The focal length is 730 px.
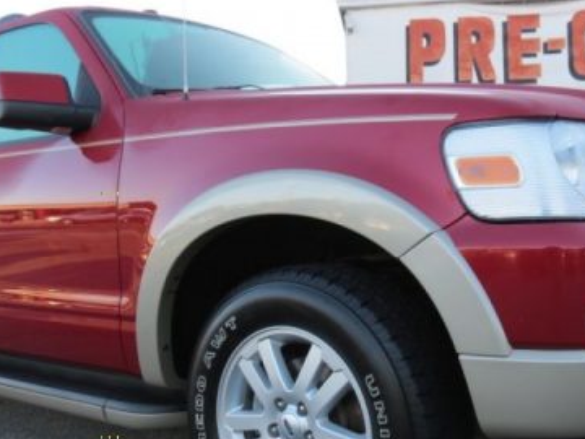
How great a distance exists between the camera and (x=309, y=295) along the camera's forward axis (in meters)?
1.91

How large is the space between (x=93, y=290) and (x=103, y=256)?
5.2 inches

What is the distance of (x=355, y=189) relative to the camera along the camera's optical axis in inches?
72.8

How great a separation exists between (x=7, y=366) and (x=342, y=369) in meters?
1.67

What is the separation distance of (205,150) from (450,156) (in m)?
0.78

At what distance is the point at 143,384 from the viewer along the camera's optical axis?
8.08 feet

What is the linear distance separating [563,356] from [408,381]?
358 mm

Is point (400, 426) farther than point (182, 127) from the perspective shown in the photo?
No

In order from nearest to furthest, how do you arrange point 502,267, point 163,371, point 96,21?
point 502,267 < point 163,371 < point 96,21

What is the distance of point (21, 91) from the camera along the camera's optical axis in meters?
2.36

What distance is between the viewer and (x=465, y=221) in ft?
5.59

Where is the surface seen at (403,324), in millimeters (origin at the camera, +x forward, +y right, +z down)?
(1819, 281, 265)

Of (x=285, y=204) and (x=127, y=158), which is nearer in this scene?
(x=285, y=204)

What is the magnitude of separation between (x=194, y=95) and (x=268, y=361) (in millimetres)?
931

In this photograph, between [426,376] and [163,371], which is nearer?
[426,376]

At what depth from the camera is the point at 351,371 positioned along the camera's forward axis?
1.84 meters

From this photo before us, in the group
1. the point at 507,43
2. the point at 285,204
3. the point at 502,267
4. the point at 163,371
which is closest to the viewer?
the point at 502,267

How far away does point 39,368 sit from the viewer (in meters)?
2.78

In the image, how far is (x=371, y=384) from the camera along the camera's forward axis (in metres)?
1.78

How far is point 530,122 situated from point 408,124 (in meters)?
0.29

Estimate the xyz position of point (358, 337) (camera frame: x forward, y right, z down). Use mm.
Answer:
(1795, 164, 294)

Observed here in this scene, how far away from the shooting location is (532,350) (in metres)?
1.64

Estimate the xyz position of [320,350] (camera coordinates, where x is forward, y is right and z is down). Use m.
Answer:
(1.92, 0.08, 0.35)
